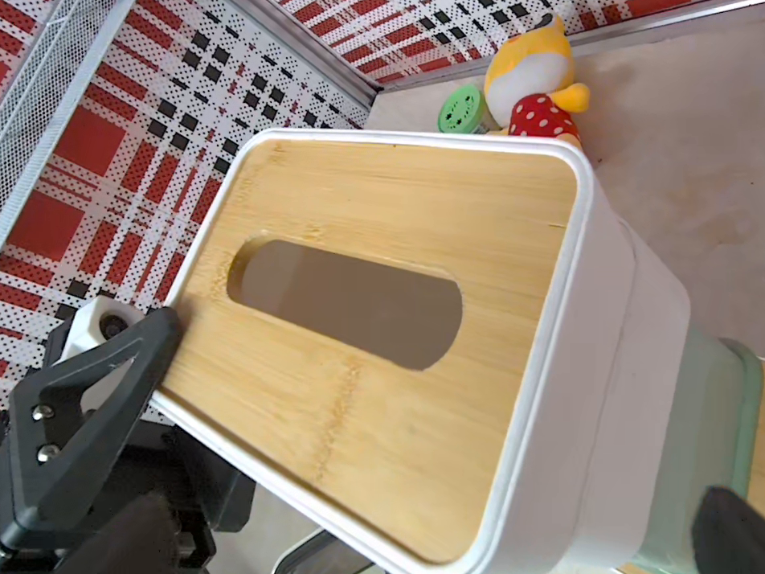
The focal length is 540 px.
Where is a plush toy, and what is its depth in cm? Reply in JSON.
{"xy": [530, 71], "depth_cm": 56.6}
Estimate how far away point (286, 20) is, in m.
0.872
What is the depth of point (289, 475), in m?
0.177
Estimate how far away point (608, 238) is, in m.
0.174
